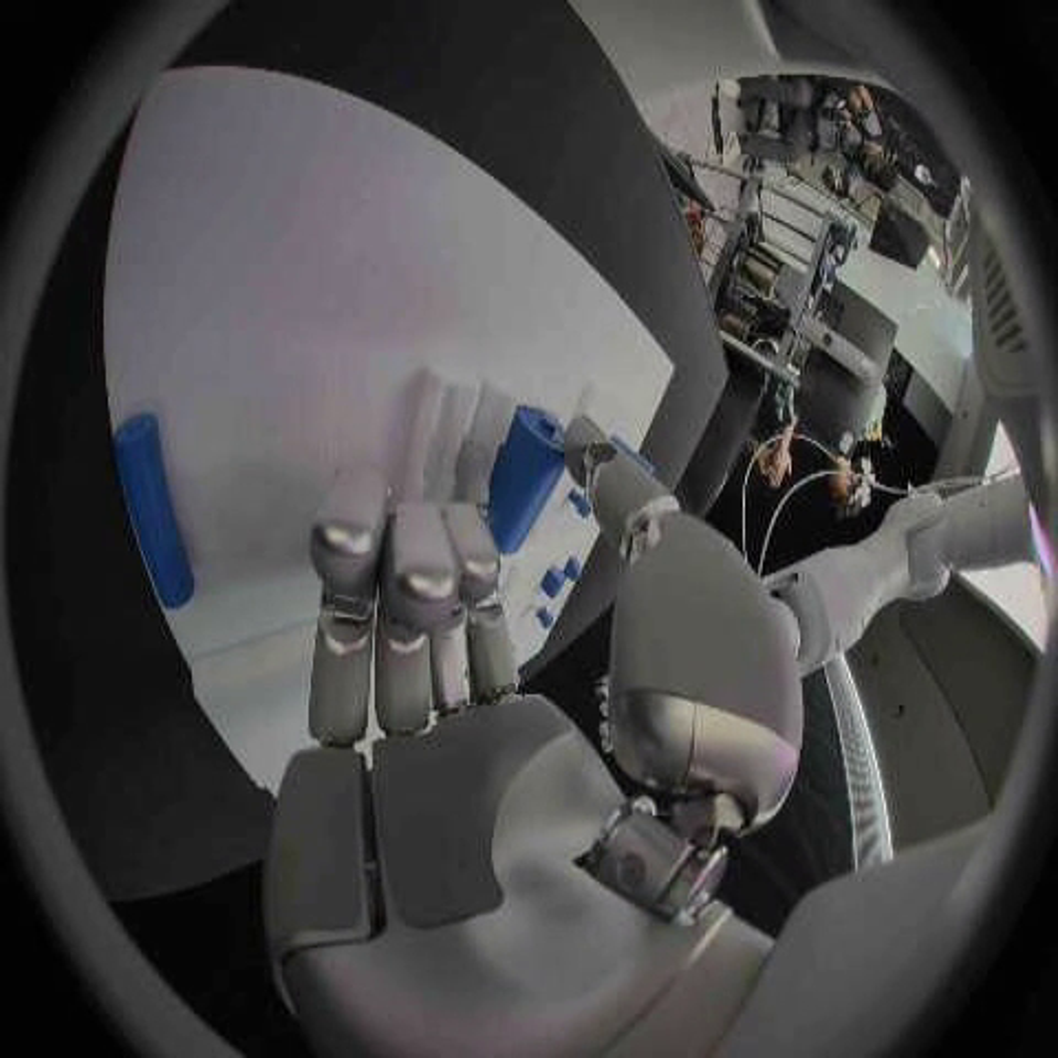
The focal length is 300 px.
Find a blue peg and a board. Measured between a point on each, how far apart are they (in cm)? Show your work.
Blue peg: pixel (525, 474), depth ~ 14.6 cm
Board: pixel (331, 267), depth ~ 6.7 cm
Difference across the image ~ 7.5 cm
Depth difference = 14.6 - 6.7 = 7.9 cm
Straight-line distance = sqrt(difference across the image**2 + depth difference**2) = sqrt(7.5**2 + 7.9**2) = 10.9 cm
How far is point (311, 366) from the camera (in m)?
0.079
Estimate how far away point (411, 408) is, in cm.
11.5
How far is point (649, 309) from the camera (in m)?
0.198
